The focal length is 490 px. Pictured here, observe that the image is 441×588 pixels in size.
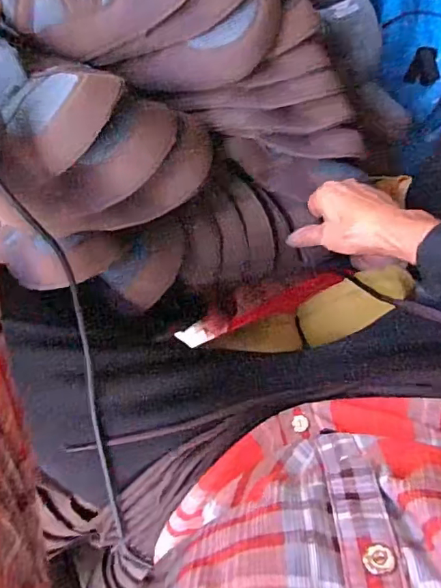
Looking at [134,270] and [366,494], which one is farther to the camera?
[134,270]

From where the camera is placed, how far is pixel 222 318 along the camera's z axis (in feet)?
1.56

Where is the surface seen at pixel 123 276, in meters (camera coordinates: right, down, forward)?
(-0.086, -0.016, 0.437)

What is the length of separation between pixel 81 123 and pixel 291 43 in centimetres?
22.4

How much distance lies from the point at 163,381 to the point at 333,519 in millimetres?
247

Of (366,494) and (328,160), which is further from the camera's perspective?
(328,160)

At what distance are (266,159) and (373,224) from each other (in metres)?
0.14

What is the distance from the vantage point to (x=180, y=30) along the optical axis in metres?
0.41

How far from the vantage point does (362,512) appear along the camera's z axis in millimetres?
229

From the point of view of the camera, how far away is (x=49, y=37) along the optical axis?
410mm

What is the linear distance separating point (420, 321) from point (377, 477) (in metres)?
0.22

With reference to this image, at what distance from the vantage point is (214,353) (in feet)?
1.55

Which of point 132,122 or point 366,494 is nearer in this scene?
point 366,494

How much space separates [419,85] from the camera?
2.355ft

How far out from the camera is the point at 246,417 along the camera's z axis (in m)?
0.47

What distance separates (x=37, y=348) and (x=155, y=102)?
23.2cm

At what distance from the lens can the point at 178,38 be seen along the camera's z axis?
0.41 m

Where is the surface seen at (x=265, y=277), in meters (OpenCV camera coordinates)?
(0.044, -0.016, 0.484)

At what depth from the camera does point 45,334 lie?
0.41m

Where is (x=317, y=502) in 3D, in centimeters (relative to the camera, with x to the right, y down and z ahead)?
(4.6, 9.8, 23.7)

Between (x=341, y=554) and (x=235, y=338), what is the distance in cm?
27.4

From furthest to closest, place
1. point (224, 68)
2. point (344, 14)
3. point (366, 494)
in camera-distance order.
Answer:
point (344, 14)
point (224, 68)
point (366, 494)

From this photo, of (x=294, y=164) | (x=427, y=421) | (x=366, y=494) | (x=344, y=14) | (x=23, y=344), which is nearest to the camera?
(x=366, y=494)
